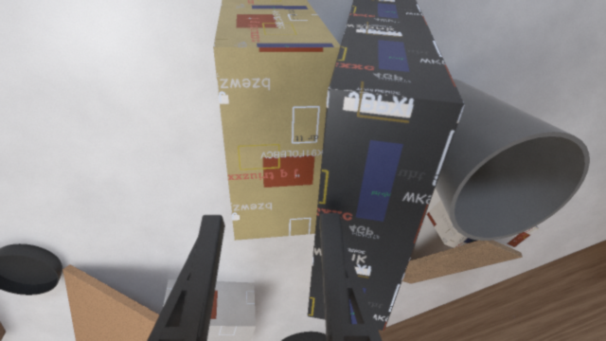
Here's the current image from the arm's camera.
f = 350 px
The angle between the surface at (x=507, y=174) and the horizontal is 83°.
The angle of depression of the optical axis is 52°.
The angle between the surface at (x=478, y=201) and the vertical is 7°.
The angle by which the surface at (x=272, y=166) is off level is 0°.
